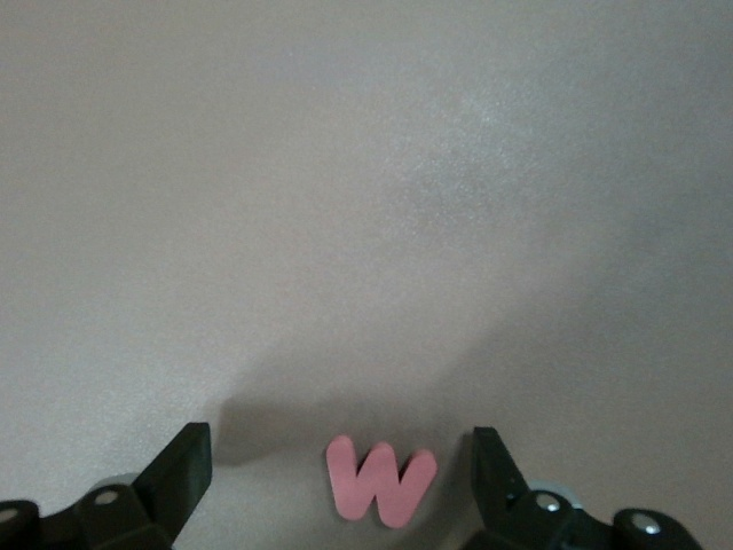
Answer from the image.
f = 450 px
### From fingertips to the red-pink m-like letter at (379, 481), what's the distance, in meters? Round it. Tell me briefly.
Straight-line range from the fingertips to the red-pink m-like letter at (379, 481): 0.03m.

